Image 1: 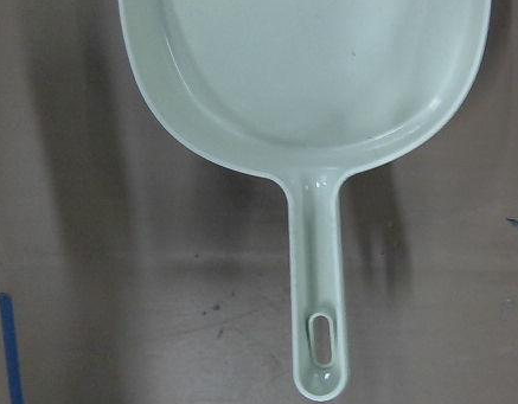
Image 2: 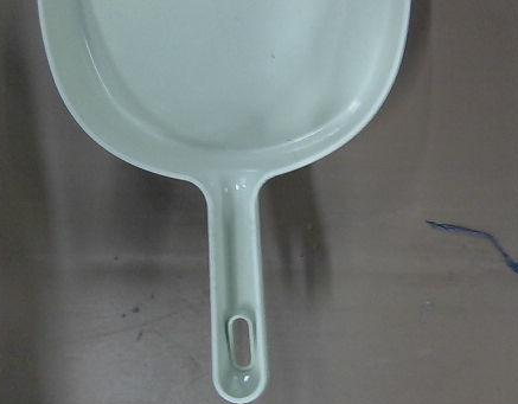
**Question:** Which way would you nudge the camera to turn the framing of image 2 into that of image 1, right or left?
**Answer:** Left.

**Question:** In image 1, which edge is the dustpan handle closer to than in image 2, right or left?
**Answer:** Right.

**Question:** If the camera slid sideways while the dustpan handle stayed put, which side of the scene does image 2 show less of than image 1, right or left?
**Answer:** Left.

